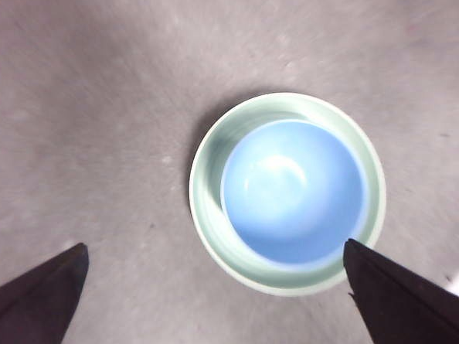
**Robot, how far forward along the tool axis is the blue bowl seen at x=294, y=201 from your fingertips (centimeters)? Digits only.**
23.1

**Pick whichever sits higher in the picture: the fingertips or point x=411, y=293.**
the fingertips

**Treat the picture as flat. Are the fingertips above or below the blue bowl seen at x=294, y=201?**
below

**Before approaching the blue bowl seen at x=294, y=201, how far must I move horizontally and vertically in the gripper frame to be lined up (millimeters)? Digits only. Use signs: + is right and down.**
81, 94

